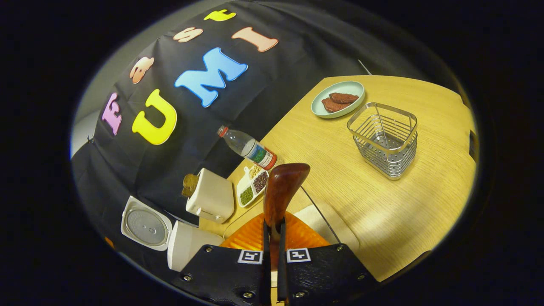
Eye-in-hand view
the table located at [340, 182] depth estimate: 261 mm
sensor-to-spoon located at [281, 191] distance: 92 mm
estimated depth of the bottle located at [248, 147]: 370 mm
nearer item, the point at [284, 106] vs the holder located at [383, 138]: The holder located at [383, 138]
